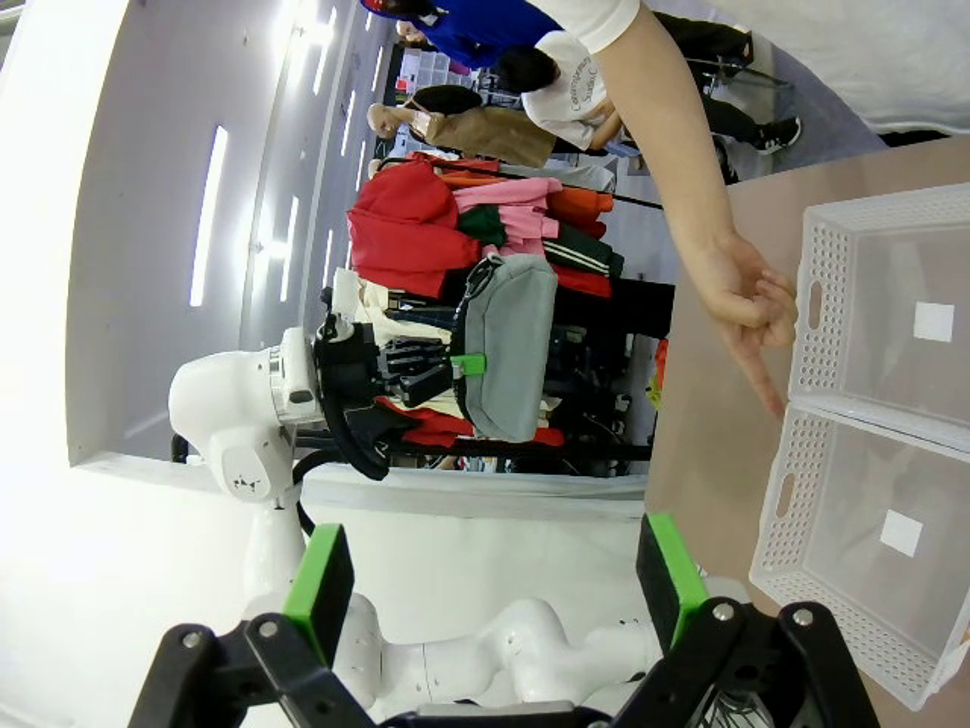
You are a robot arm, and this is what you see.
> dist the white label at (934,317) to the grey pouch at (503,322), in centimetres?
45.1 centimetres
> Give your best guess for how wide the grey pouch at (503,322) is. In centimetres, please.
10.3 centimetres
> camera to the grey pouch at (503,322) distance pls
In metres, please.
0.584 metres
